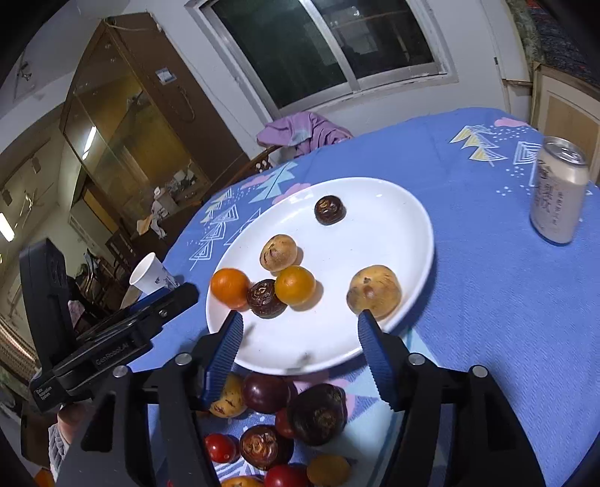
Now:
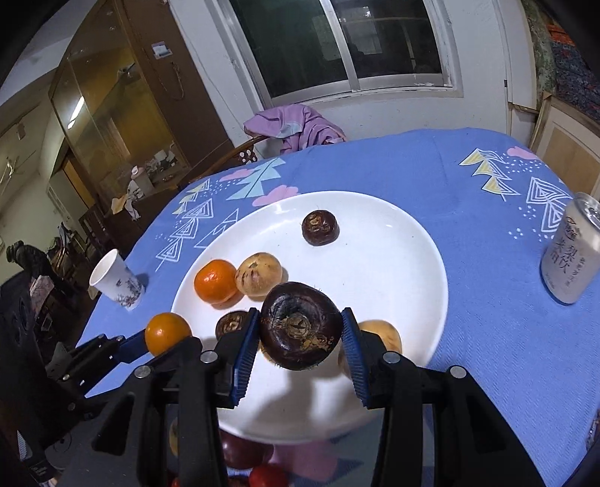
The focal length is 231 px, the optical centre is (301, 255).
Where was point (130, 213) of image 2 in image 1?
[157, 232]
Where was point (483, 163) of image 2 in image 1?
[471, 137]
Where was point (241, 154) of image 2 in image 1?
[257, 165]
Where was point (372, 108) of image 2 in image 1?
[374, 106]
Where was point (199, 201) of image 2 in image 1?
[224, 208]
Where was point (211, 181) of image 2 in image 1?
[233, 190]
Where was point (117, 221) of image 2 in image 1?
[144, 241]
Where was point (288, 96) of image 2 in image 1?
[294, 105]
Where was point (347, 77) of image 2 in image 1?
[346, 79]
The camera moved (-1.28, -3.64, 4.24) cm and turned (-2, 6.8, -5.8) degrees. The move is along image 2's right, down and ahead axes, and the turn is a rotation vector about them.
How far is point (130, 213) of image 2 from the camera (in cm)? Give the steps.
Same point in image 1: (157, 232)
Lens distortion: too large to triangulate
Estimated depth ≈ 112.4 cm
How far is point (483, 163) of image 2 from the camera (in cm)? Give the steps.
Same point in image 1: (471, 137)
Lens distortion: too large to triangulate
Estimated depth ≈ 25.4 cm
